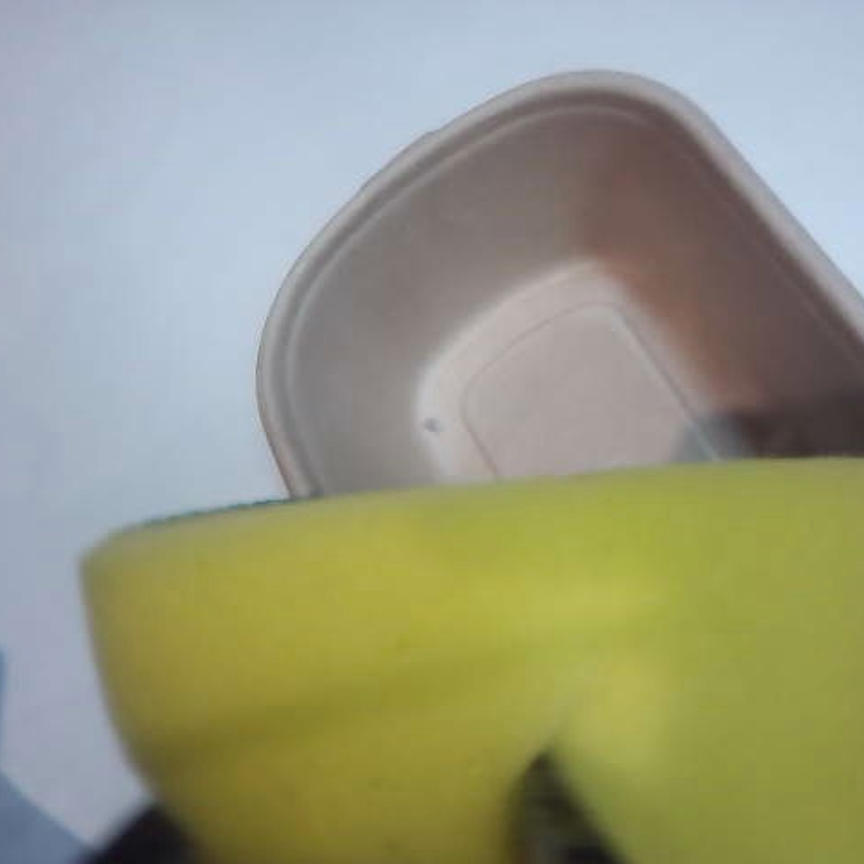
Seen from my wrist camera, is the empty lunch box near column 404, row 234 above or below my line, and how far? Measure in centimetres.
up by 1.9
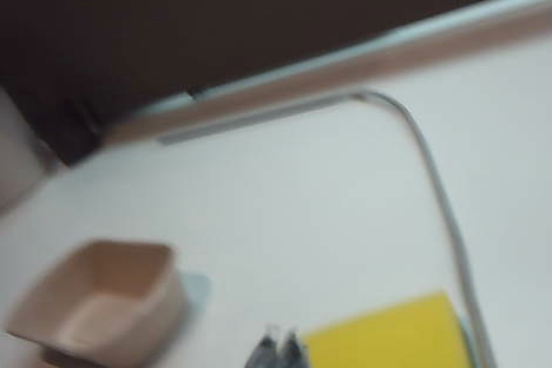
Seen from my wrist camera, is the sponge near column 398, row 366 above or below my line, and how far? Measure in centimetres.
down by 17.1
